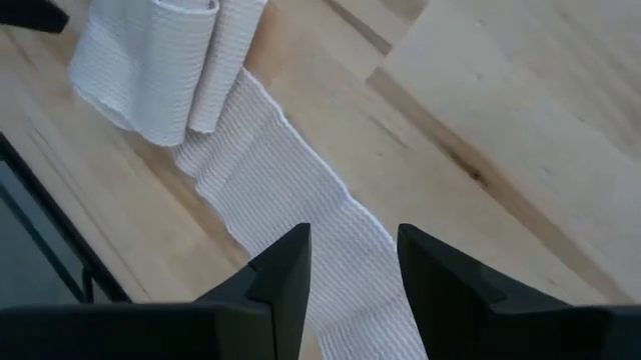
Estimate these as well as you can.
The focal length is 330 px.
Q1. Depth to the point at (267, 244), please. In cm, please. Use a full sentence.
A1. Looking through the camera, the point at (267, 244) is about 19.0 centimeters away.

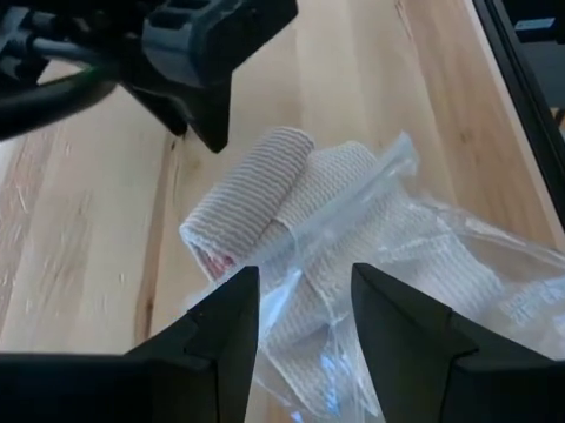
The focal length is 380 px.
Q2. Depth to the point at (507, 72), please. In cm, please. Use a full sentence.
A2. Looking through the camera, the point at (507, 72) is about 27.4 centimeters away.

